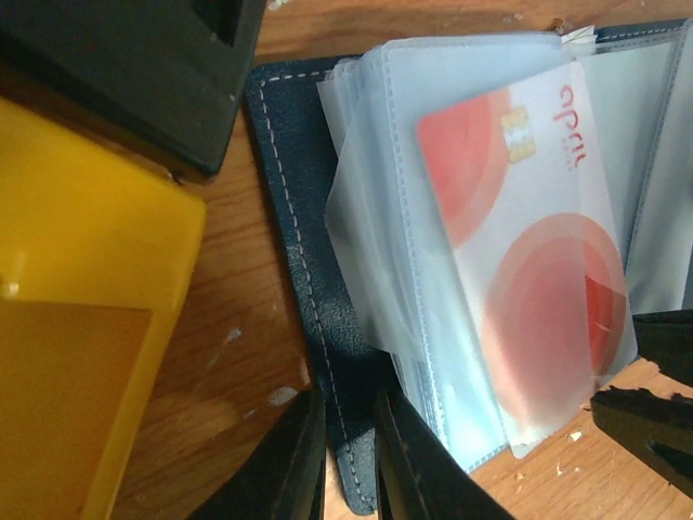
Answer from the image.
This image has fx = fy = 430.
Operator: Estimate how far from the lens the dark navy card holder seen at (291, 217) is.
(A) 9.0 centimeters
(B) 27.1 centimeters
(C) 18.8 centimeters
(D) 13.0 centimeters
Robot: A
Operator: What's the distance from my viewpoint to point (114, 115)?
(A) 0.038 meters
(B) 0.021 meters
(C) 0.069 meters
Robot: A
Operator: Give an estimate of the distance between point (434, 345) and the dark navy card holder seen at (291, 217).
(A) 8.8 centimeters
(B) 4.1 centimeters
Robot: B
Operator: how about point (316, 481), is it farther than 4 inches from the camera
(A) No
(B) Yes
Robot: A
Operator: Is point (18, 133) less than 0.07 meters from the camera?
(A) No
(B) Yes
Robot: B
